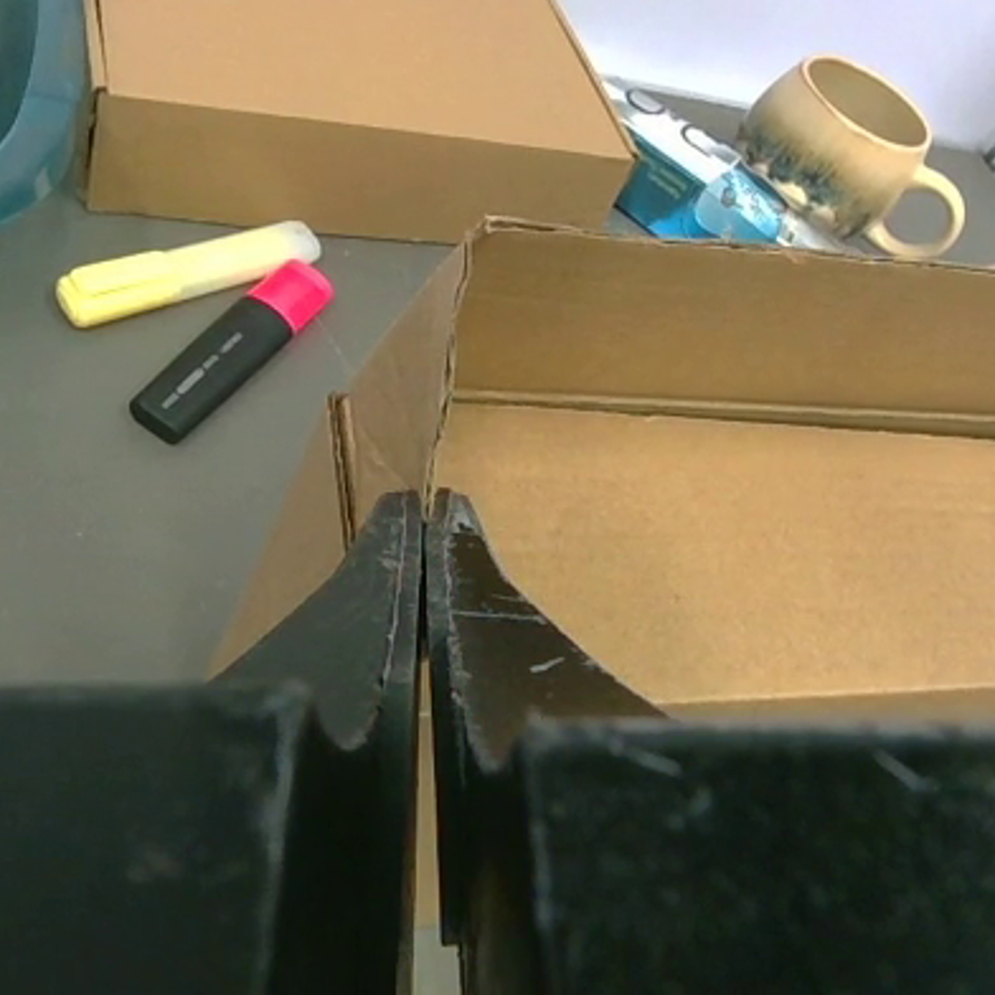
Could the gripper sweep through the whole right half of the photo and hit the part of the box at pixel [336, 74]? no
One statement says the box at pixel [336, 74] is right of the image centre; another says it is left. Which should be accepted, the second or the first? the second
